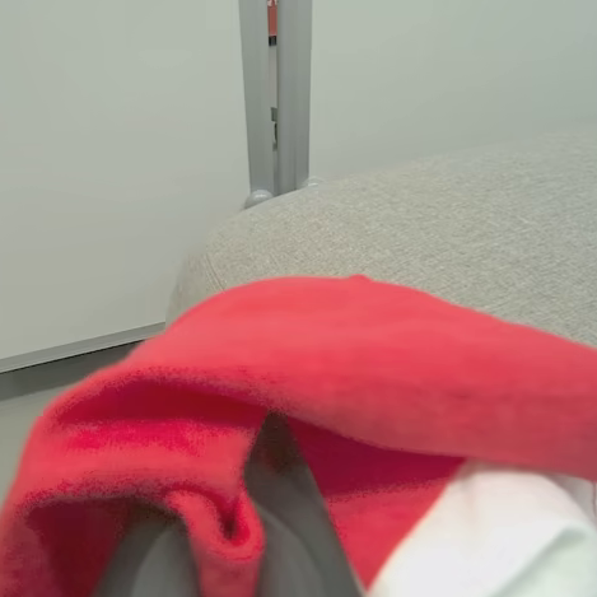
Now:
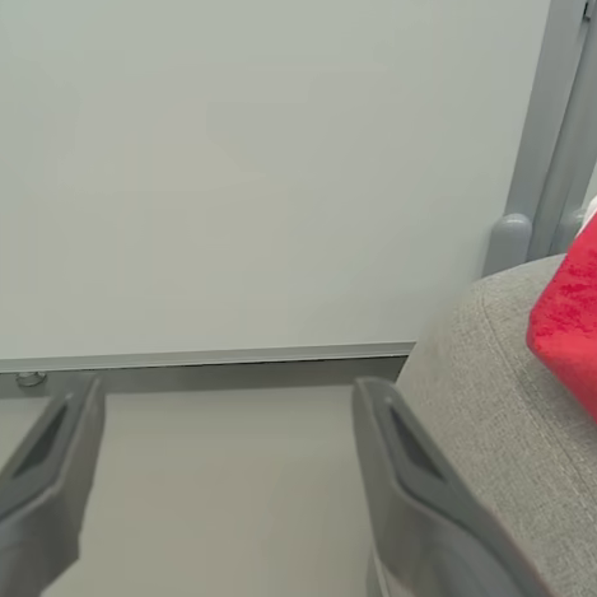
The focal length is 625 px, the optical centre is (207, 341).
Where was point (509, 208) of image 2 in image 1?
[252, 188]
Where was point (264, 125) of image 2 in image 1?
[34, 145]
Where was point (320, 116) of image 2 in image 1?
[80, 132]
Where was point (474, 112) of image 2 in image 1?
[204, 115]
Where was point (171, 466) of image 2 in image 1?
[13, 461]
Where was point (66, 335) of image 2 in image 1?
out of view
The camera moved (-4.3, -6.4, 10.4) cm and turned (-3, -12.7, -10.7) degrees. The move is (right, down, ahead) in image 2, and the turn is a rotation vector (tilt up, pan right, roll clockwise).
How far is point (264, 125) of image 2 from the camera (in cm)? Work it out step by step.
In image 1: (34, 145)
Lens distortion: small
Corrected for the turn = (34, 145) rotated by (3, 12.7, 10.7) degrees = (216, 99)
Shift in x = 216 − 264 = -48 px
Pixels from centre = 216 − 207 = 9 px
Depth = (focal length × move right − pixels from centre × move ahead) / shift = (625 × (-4.3) − 9 × 10.4) / (-48) = (-2687.5 − 93.6) / (-48) = -2781.1 / (-48) = 57.9 cm
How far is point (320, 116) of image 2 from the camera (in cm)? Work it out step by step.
In image 1: (80, 132)
Lens distortion: small
Corrected for the turn = (80, 132) rotated by (3, 12.7, 10.7) degrees = (262, 91)
Shift in x = 262 − 320 = -58 px
Pixels from centre = 262 − 207 = 55 px
Depth = (focal length × move right − pixels from centre × move ahead) / shift = (625 × (-4.3) − 55 × 10.4) / (-58) = (-2687.5 − 572) / (-58) = -3259.5 / (-58) = 56.2 cm
